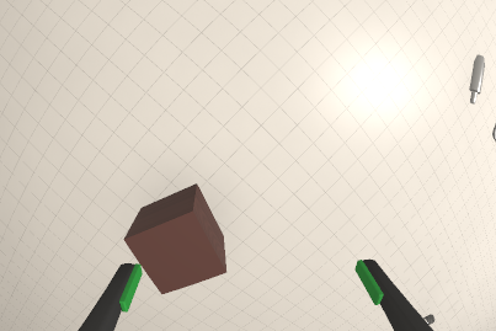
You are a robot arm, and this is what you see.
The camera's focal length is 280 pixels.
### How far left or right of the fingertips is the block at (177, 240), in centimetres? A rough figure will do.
Left by 4 cm.

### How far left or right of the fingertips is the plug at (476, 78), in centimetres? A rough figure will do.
Right by 20 cm.

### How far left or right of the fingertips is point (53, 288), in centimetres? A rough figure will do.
Left by 17 cm.

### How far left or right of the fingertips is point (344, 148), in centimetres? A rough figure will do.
Right by 7 cm.

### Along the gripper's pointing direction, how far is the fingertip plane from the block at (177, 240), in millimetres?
Approx. 36 mm.

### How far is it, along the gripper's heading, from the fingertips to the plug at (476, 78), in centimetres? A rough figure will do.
Approx. 9 cm.

